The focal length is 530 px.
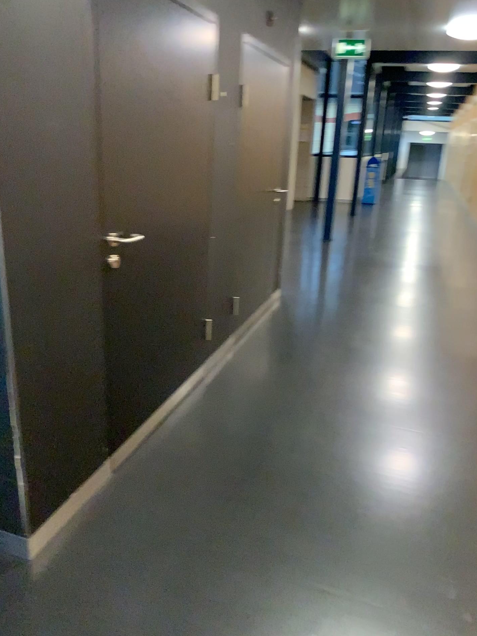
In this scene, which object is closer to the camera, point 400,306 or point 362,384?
point 362,384

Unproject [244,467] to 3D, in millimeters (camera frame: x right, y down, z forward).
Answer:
(26, 675, 2413)

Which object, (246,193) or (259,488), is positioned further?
(246,193)

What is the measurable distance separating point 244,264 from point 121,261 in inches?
68.9

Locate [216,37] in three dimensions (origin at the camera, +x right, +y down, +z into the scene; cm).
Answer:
(-11, -146, 276)

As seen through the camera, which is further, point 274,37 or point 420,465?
point 274,37

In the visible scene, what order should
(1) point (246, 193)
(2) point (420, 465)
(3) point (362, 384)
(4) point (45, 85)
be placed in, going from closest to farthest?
(4) point (45, 85)
(2) point (420, 465)
(3) point (362, 384)
(1) point (246, 193)

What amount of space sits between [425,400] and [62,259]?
226cm

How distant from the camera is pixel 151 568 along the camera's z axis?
1822 millimetres

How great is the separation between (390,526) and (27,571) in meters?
1.32

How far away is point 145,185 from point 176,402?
1.20m

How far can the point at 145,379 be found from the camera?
2526 millimetres

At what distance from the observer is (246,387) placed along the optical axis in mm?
3196

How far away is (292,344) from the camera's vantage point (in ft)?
12.7

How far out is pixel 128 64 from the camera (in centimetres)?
197

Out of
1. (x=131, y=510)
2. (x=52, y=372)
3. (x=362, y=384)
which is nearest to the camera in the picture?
(x=52, y=372)

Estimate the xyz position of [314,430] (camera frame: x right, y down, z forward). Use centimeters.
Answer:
(39, 58, 275)

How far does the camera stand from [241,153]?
11.3ft

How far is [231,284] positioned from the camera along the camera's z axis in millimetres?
3623

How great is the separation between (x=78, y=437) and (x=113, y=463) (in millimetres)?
365

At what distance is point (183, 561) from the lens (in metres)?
1.86

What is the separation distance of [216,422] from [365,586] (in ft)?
3.89

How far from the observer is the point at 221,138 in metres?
2.98
